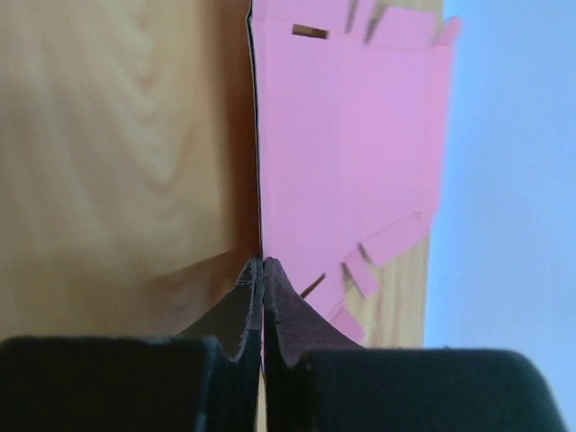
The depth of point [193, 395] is 3.0 cm.
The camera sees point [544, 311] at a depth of 39.6 cm.
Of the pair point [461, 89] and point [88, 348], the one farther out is point [461, 89].
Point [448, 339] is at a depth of 45.2 cm.
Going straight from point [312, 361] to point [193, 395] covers 1.0 cm.
